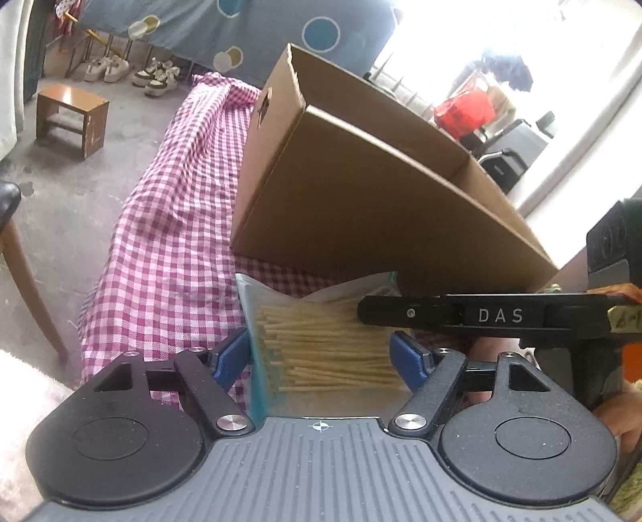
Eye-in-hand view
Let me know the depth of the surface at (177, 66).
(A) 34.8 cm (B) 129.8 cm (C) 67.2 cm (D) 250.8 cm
B
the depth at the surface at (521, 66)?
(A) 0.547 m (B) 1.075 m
B
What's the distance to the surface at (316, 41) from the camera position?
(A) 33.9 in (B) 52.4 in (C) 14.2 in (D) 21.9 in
B
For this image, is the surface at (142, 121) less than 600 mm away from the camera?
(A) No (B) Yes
A
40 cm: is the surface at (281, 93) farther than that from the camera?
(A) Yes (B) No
B
